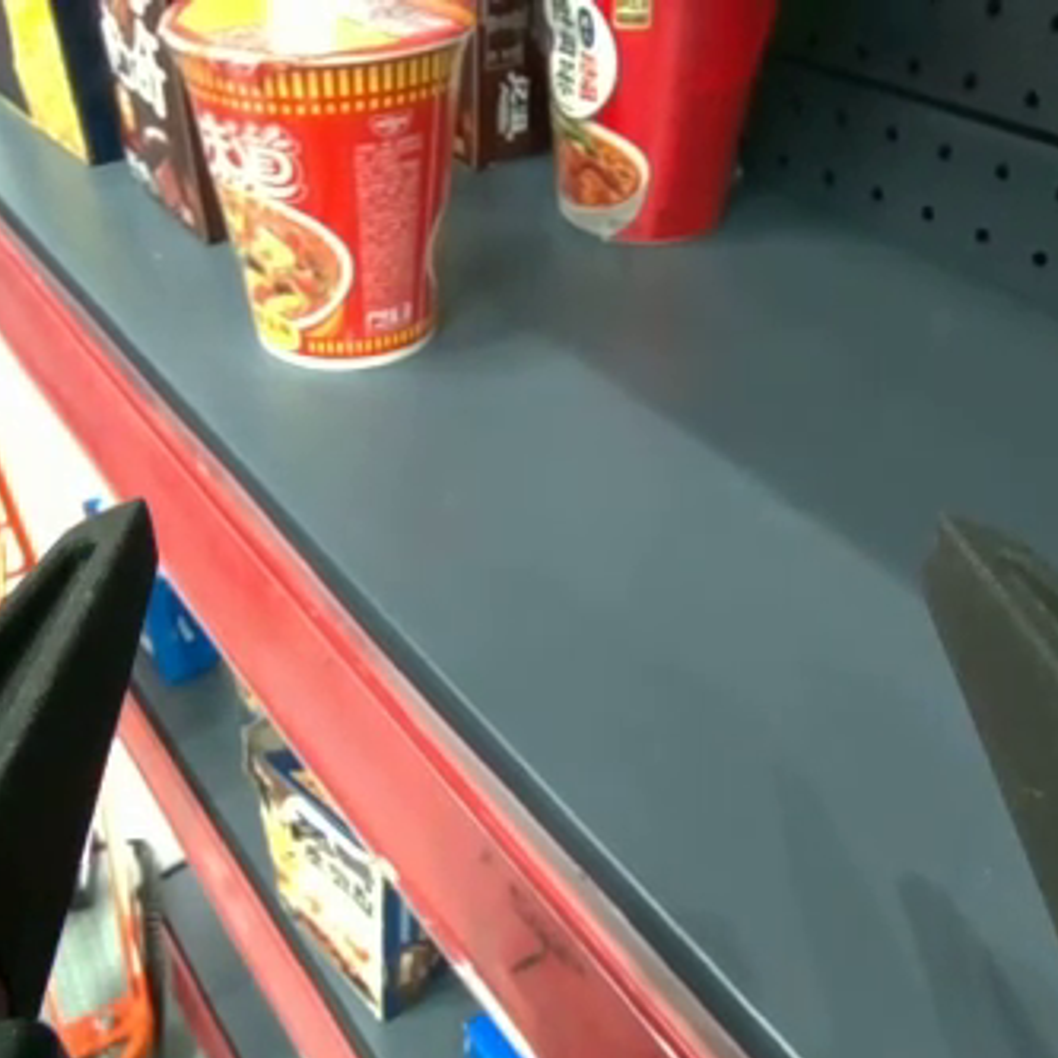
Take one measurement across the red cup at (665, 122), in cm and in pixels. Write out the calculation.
Real size ≈ 7.9 cm
Opposite edges: (554, 122), (745, 122)
Apparent size = 745 - 554 = 191 px
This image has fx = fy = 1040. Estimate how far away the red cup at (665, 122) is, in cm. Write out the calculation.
Depth = focal length × real size / apparent size = 1040 × 7.9 / 191 = 43.0 cm
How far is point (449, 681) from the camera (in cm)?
27.9
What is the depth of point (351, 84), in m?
0.307
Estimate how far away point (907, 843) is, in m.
0.245
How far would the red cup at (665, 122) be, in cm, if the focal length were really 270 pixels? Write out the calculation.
Depth = focal length × real size / apparent size = 270 × 7.9 / 191 = 11.2 cm
